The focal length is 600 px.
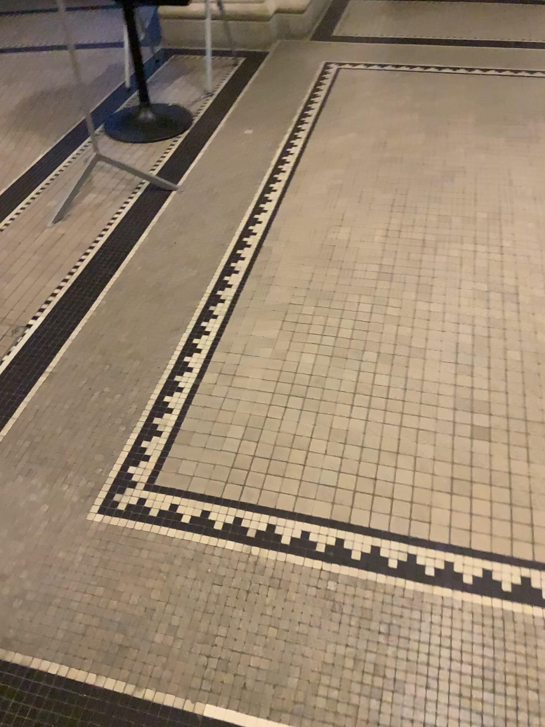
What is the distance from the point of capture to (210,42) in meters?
3.72

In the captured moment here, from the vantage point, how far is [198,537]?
1.35 meters

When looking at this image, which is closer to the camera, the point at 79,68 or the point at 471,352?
the point at 471,352

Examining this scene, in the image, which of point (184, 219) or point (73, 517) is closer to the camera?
point (73, 517)

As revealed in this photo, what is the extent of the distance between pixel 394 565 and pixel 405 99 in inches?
99.3

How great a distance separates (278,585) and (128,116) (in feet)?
8.30

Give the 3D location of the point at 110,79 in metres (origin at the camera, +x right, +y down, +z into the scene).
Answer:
(-0.91, -1.56, 3.39)

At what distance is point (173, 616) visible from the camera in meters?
1.22

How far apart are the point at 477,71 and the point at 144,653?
332cm

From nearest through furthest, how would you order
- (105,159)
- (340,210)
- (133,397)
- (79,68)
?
(133,397)
(340,210)
(105,159)
(79,68)

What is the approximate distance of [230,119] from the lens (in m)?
2.96

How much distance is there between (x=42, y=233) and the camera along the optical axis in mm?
2279

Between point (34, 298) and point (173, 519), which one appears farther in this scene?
point (34, 298)

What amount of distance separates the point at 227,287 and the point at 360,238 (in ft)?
1.76

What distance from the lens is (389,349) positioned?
5.76ft

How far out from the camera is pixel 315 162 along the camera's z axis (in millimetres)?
2609

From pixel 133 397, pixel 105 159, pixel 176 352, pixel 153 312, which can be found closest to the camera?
pixel 133 397

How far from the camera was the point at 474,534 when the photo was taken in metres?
1.33

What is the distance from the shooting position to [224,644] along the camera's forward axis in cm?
118

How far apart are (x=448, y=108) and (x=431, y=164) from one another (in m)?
0.61

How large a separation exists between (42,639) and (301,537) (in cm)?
57

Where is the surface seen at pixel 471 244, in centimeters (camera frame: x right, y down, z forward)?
(71, -39, 212)

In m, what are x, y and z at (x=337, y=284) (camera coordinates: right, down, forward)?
(0.22, -0.24, 1.99)
